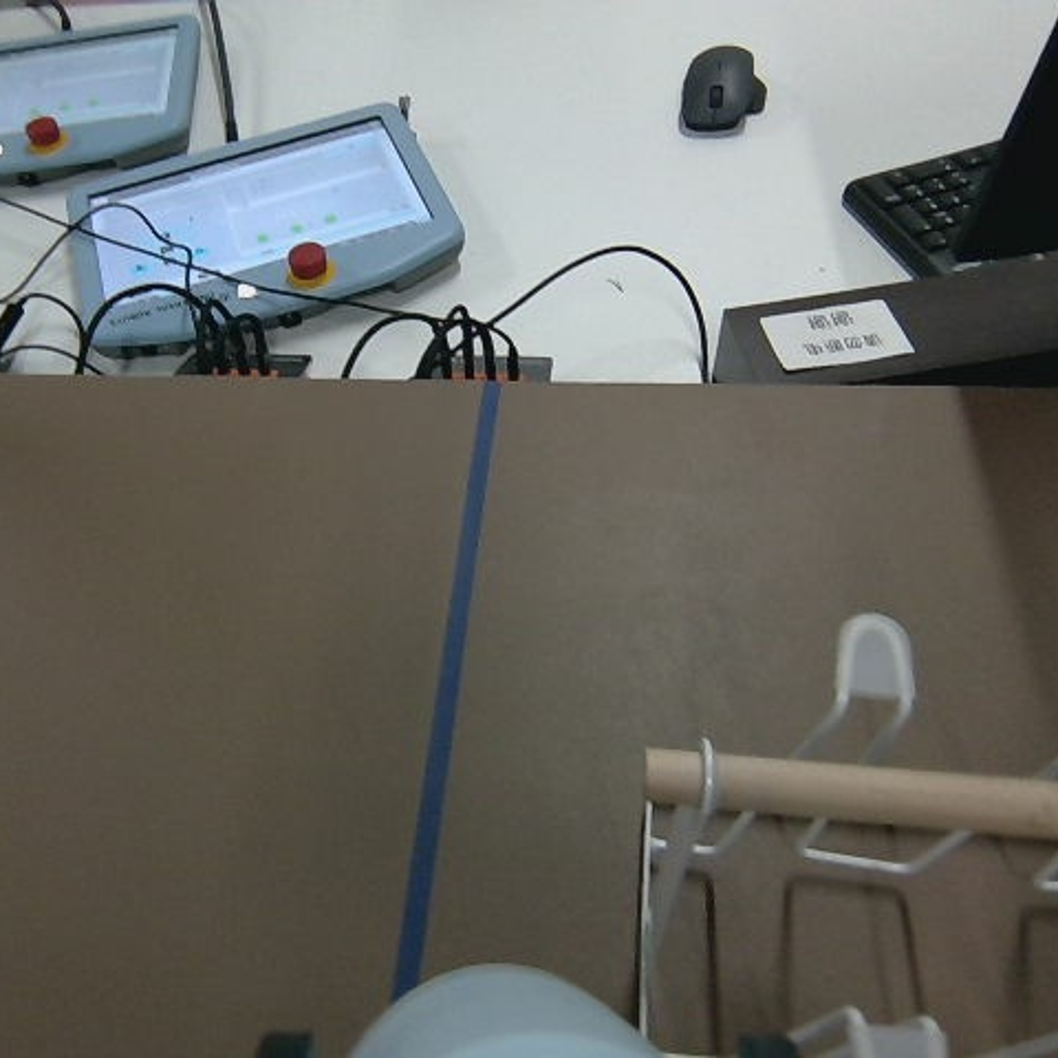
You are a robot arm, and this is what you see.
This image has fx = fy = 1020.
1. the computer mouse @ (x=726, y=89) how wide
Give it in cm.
approx. 7.0 cm
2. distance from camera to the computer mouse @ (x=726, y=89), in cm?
approx. 87.0 cm
